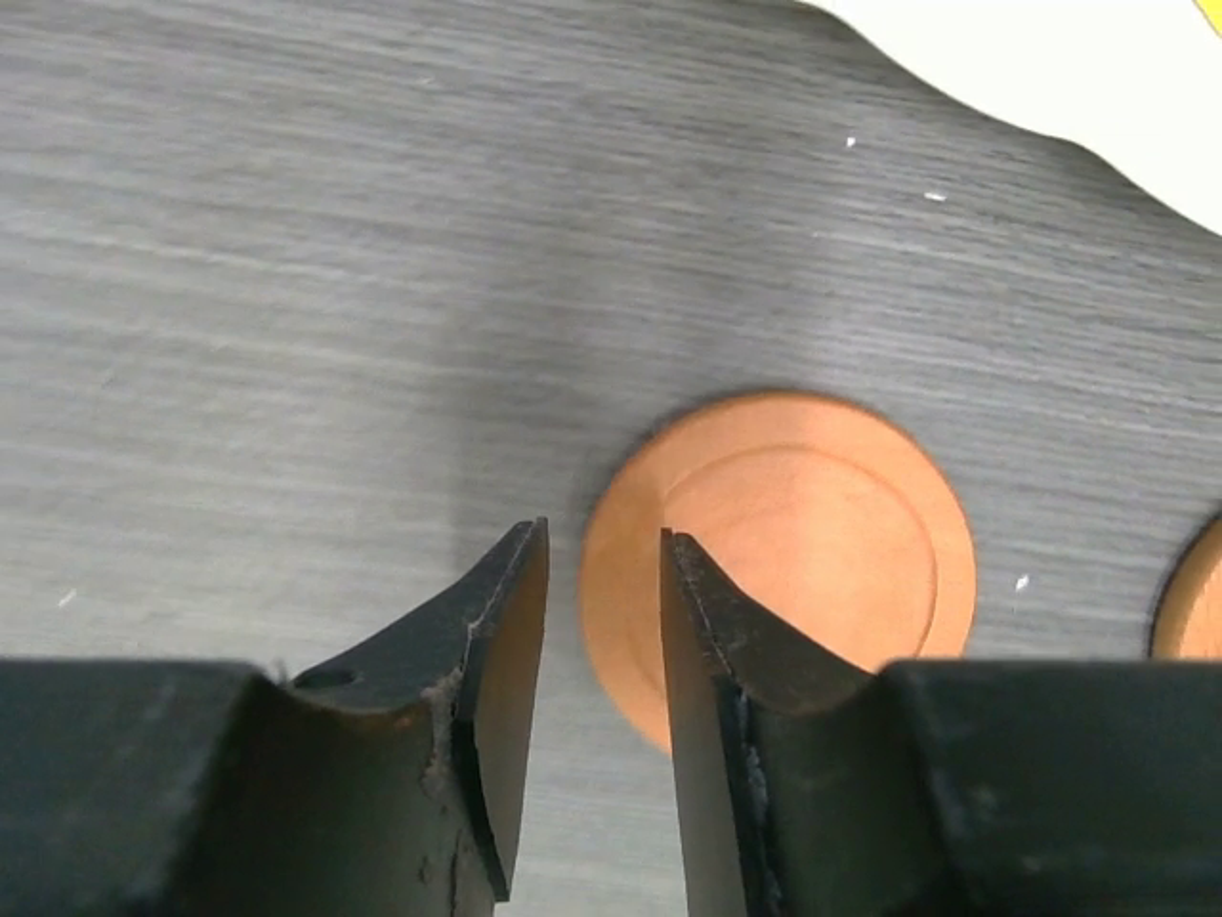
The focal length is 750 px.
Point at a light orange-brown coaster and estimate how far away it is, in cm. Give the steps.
Pixel: (821, 507)
Edges: (583, 610), (952, 491)
Size in the image = sqrt((952 - 583)^2 + (610 - 491)^2) = 388 px
Physical size: about 8.5 cm
Distance = focal length * physical size / size in the image = 750 * 8.5 / 388 = 16.4 cm
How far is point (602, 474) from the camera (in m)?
0.17
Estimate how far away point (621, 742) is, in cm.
17.8
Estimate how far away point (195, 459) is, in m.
0.16
